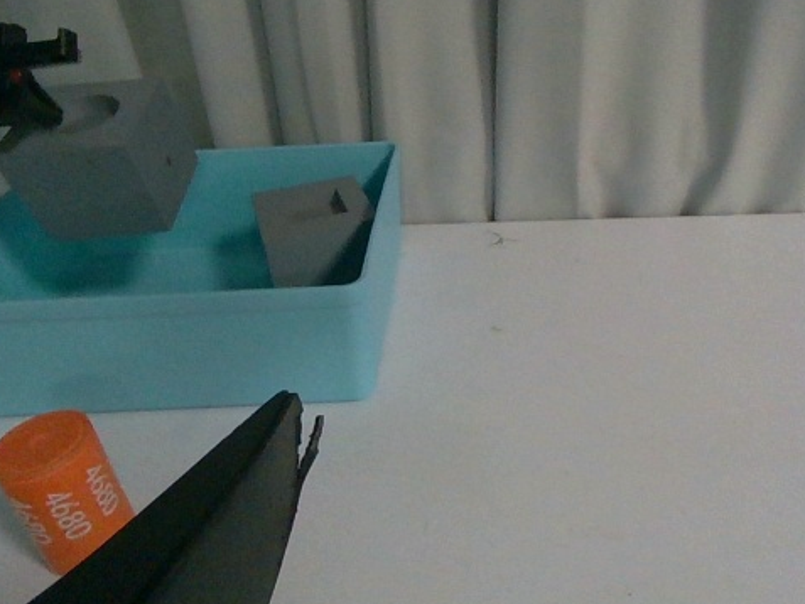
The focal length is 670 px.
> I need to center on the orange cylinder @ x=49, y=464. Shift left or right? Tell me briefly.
Left, no doubt.
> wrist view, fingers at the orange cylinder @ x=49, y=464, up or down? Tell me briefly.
I'd say down.
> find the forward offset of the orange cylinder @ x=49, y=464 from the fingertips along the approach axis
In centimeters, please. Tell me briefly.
Still 15.2 centimetres.
